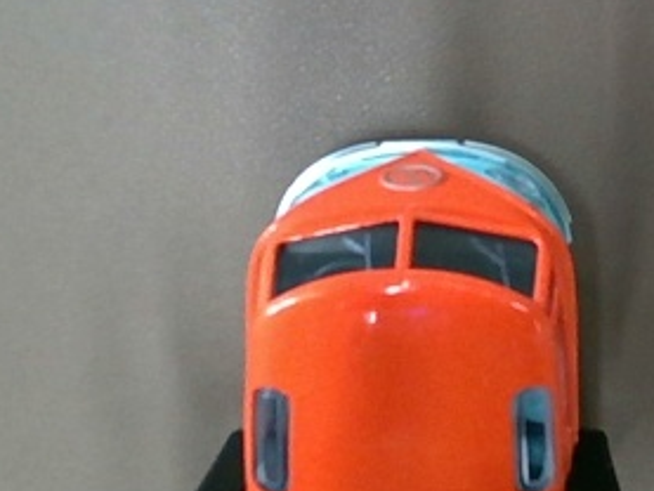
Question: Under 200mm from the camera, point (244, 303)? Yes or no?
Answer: yes

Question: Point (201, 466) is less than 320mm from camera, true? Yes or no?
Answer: yes

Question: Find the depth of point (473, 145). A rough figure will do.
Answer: 154mm

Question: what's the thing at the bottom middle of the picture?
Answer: it's a shiny orange toy vehicle with a pale blue and white front.

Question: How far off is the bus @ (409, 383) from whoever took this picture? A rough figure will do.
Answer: 117mm

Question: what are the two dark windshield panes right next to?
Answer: they're next to the thin orange strip that runs between them.

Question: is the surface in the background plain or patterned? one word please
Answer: plain

